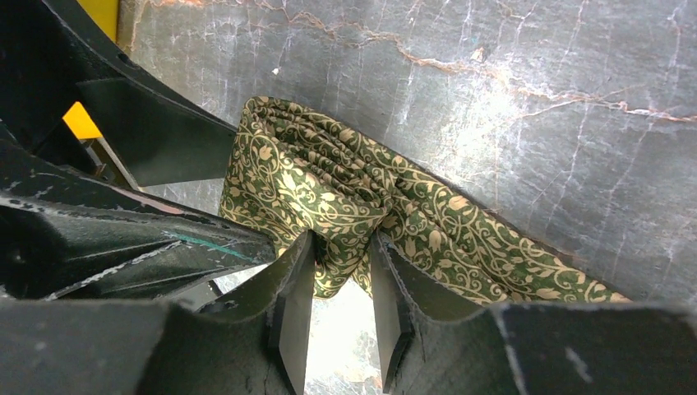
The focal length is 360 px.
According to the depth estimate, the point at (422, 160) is 0.146 metres from the camera.
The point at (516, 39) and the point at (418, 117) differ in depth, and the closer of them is the point at (516, 39).
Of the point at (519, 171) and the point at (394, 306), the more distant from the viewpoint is the point at (519, 171).
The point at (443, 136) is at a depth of 0.138 metres.
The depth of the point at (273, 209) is 0.147 metres.
